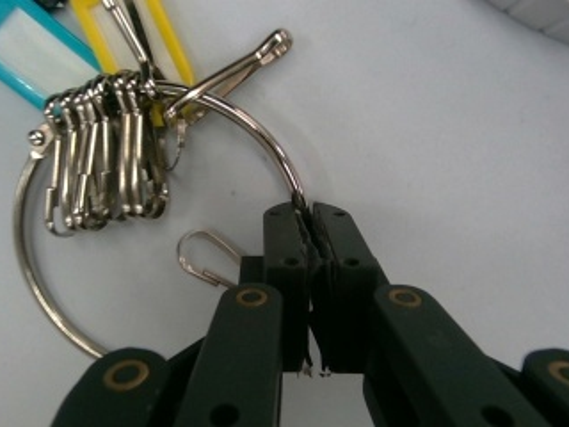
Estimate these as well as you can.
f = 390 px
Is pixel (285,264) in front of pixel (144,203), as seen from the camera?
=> yes
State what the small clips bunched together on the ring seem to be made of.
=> They seem to be made of shiny, silver-coloured metal.
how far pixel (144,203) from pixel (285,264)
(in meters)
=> Approximately 0.050 m.
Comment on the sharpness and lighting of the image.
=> The image is a little soft and grainy, with fairly even, slightly dim lighting.
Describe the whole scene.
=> A dark gripper is closed around part of a large metal ring lying on a pale surface. Many small metal clips are bunched on the ring, with a teal tag and a yellow tag near the top left. A loose metal clip lies beside the gripper, and part of a pale ridged object shows in the top right corner.
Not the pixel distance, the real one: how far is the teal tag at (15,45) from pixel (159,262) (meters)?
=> My estimate is 0.072 m.
